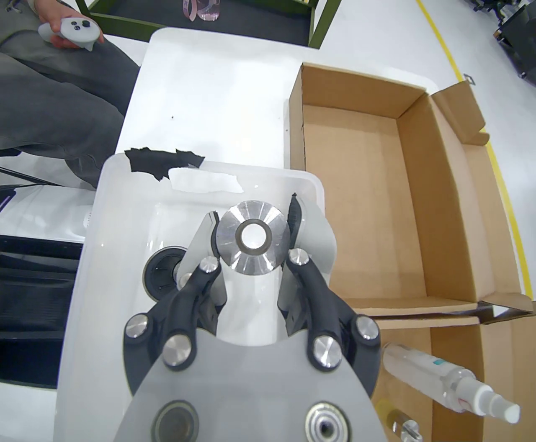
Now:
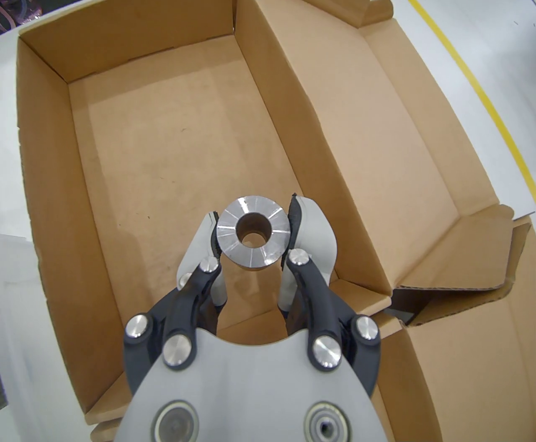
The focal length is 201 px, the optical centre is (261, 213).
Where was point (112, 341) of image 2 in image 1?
hidden
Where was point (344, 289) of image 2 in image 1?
[438, 299]
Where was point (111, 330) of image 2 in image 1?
hidden
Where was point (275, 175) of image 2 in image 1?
[403, 215]
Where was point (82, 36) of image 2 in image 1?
[328, 85]
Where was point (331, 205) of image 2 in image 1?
[446, 246]
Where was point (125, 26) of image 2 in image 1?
[352, 91]
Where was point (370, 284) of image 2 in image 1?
[460, 298]
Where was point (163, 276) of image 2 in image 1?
hidden
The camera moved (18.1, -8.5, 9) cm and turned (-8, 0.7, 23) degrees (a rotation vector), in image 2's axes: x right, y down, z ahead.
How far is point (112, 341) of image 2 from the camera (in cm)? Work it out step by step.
Same point in image 1: hidden, so can't triangulate
Estimated depth ≈ 15.5 cm
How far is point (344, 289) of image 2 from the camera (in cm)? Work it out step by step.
Same point in image 1: (438, 299)
Lens distortion: too large to triangulate
Estimated depth ≈ 16.7 cm
